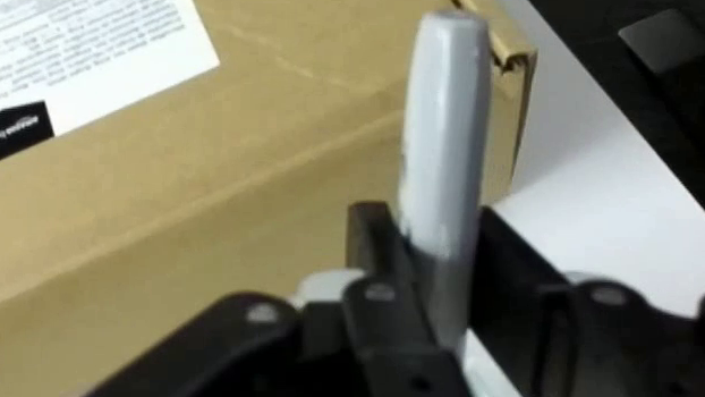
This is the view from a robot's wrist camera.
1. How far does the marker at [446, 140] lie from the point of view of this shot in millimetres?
146 mm
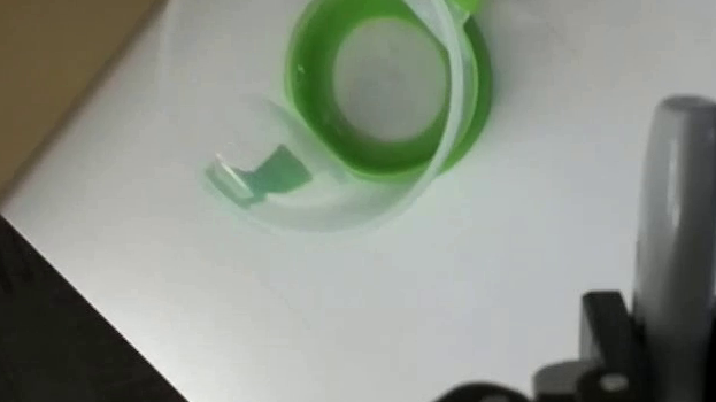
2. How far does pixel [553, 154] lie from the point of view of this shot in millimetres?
295 mm
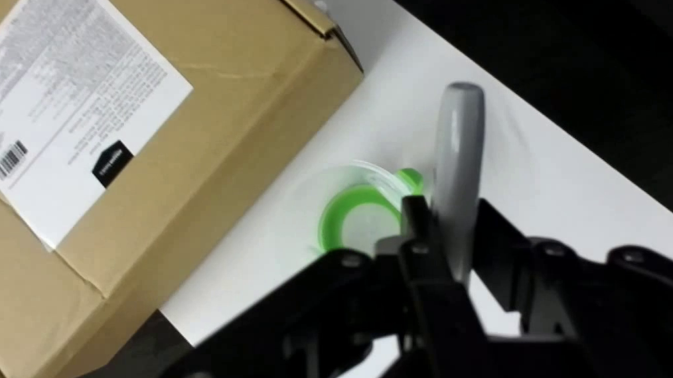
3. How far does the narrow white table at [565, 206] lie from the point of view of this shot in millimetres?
313 mm
